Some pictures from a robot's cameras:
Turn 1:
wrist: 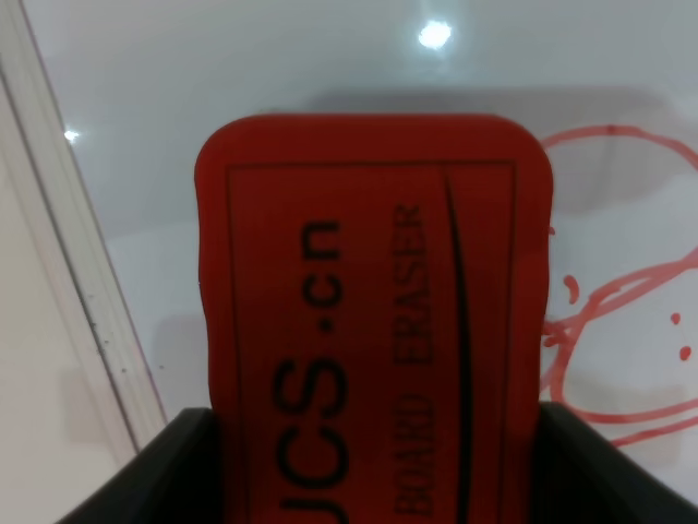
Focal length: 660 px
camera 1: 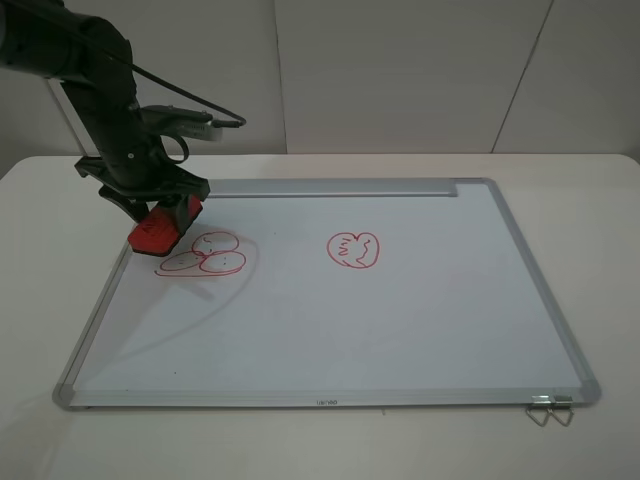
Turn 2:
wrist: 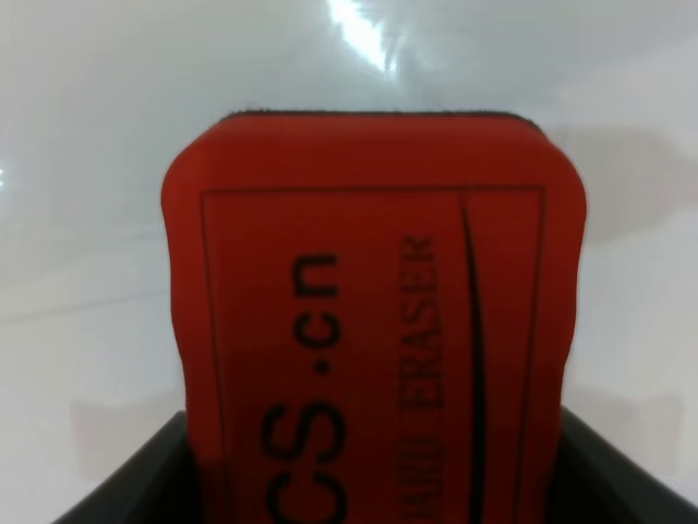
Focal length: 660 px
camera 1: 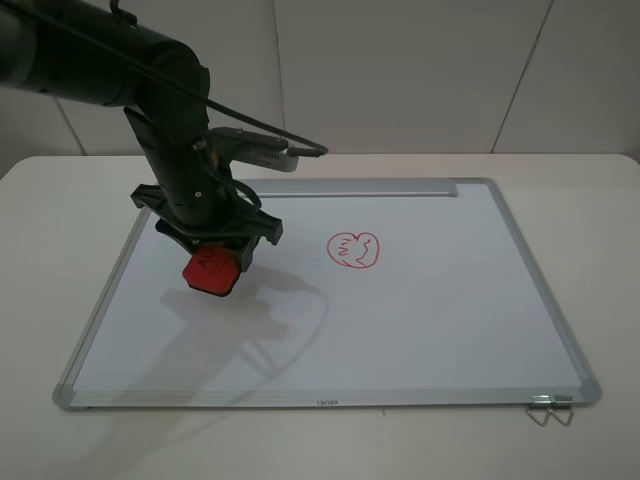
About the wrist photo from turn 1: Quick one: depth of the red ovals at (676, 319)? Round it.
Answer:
approximately 17 centimeters
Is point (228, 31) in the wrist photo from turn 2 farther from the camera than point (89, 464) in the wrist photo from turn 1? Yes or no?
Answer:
no
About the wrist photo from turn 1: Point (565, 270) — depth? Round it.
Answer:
approximately 17 centimeters
